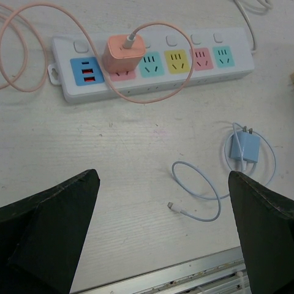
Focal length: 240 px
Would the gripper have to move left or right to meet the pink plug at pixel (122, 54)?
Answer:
left
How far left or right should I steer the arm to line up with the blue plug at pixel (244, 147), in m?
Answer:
right: 0.120 meters
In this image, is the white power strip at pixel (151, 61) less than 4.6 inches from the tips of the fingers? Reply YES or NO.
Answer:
NO
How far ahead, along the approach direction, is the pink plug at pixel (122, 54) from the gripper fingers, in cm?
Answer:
~17.0 centimeters
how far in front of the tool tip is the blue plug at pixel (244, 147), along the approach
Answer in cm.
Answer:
~16.1 centimeters
